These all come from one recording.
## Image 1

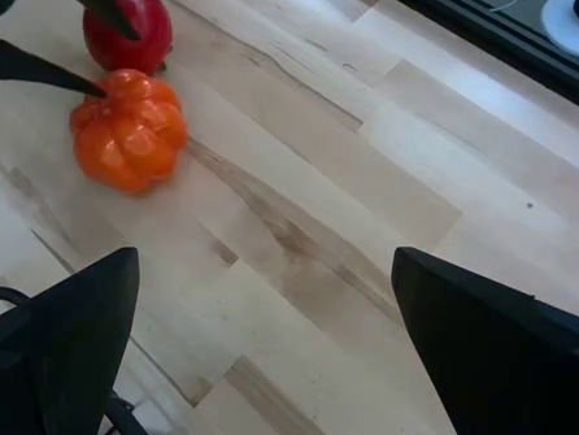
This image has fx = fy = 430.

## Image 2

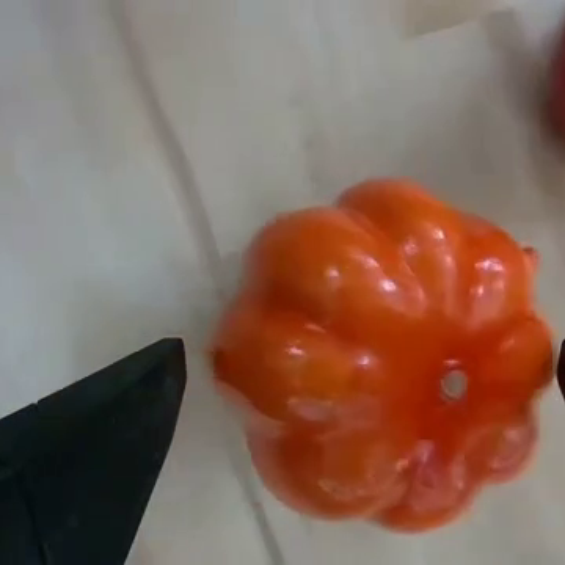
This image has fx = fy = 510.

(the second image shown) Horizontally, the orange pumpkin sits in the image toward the right.
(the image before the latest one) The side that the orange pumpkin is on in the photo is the left.
